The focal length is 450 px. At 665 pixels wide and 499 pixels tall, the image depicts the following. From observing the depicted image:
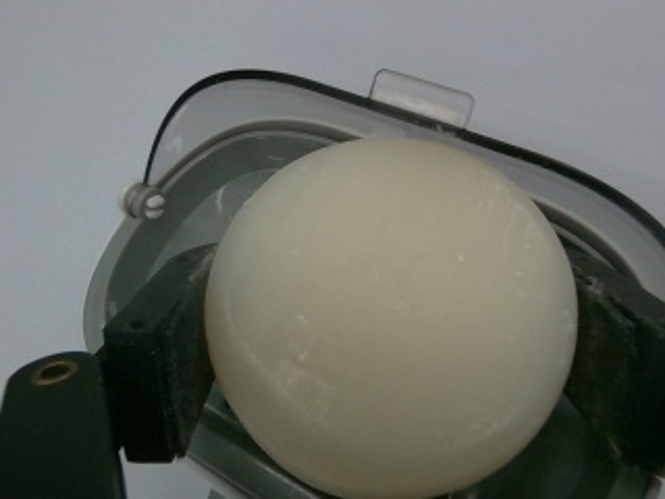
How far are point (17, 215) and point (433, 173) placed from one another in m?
0.19

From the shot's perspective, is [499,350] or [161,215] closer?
[499,350]

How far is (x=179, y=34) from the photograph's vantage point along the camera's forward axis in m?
0.20

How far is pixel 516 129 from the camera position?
0.15 m

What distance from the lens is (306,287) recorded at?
0.06 metres

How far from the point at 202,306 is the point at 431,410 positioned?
0.04 m

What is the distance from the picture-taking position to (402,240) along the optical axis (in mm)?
62

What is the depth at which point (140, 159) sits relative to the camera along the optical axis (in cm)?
18.1

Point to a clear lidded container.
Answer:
(161, 136)

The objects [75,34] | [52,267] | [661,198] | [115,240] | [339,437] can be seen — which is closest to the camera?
[339,437]

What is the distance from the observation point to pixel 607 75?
147 mm

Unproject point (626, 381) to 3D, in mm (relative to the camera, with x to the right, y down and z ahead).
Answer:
(45, 20, 67)

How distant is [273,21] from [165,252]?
0.420 feet

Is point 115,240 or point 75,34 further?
point 75,34

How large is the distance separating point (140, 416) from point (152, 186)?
6.5 cm

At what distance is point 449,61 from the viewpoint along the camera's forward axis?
0.16m

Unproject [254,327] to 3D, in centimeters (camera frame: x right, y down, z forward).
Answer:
(-1.1, 1.1, 6.3)

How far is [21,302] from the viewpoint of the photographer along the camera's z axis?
6.89 inches

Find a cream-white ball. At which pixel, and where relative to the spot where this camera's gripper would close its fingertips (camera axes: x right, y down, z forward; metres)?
(391, 312), offset (-0.003, 0.002, -0.052)
